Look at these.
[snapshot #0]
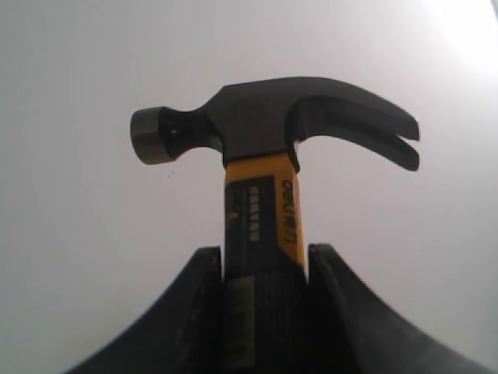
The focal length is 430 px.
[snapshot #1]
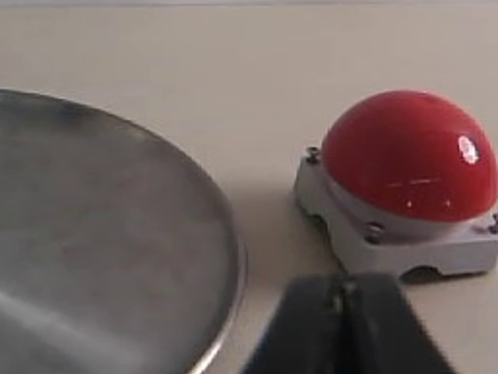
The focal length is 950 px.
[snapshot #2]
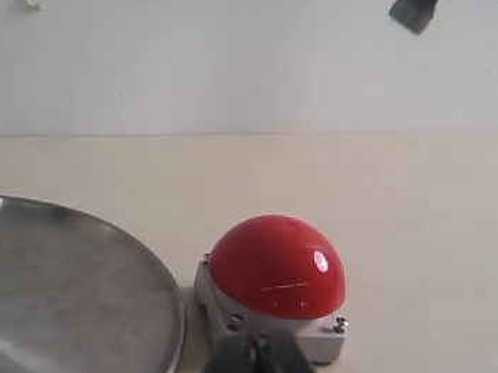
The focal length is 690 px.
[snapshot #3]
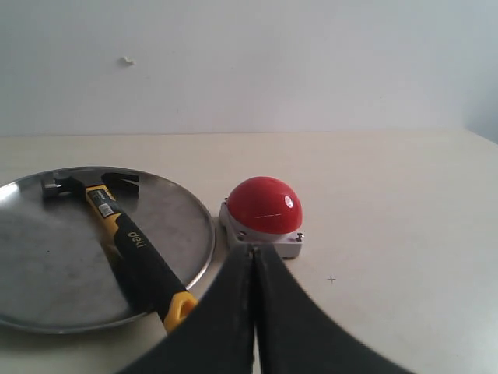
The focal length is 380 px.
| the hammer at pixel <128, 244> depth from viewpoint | 37.5 centimetres |
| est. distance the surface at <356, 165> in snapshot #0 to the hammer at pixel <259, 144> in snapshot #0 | 63.2 centimetres |
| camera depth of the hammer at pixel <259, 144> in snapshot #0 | 12.5 centimetres |
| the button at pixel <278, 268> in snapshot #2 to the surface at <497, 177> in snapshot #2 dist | 43.7 centimetres |
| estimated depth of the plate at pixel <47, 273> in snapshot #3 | 36.5 centimetres |
